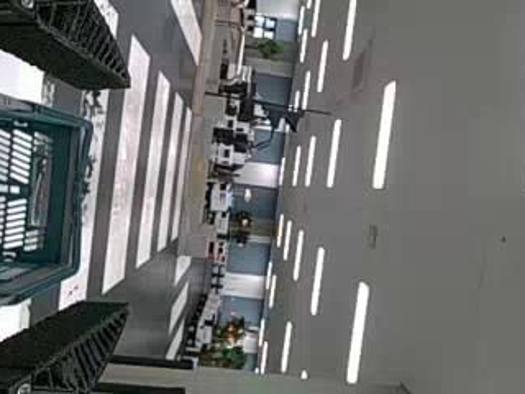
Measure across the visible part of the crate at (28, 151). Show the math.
Real span ≈ 19.6 cm
Edges: (26, 298), (27, 104)
Apparent span = √((27 - 26)² + (298 - 104)²) = 194 px
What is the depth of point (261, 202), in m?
14.996
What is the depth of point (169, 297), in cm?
643.5
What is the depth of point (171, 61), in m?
4.423
